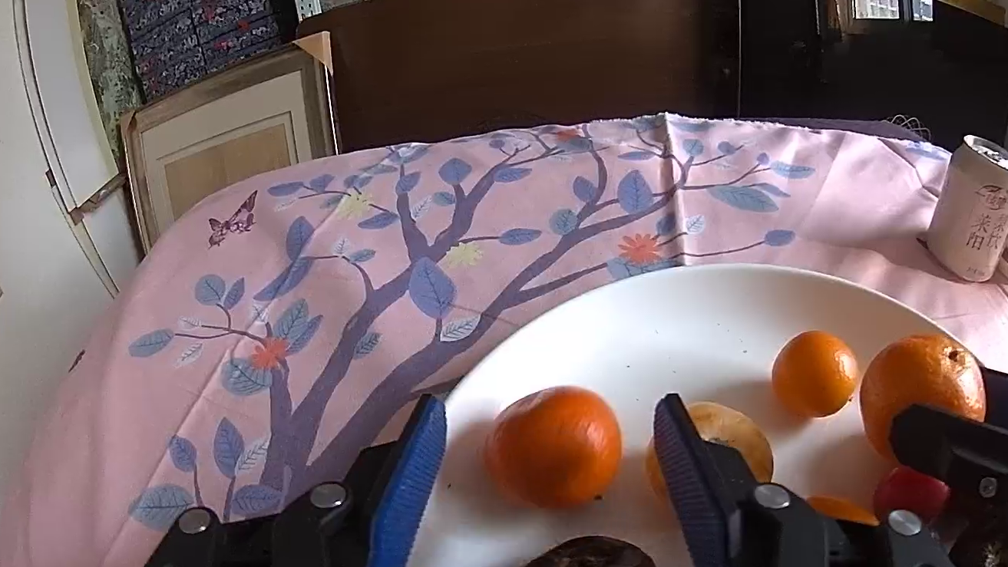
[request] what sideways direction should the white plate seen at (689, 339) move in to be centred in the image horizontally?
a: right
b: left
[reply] b
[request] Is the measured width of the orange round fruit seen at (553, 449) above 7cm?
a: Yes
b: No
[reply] b
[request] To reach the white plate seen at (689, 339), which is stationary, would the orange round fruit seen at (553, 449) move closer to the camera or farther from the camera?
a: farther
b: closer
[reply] a
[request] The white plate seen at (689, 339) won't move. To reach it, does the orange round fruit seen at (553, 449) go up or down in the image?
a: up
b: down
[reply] a
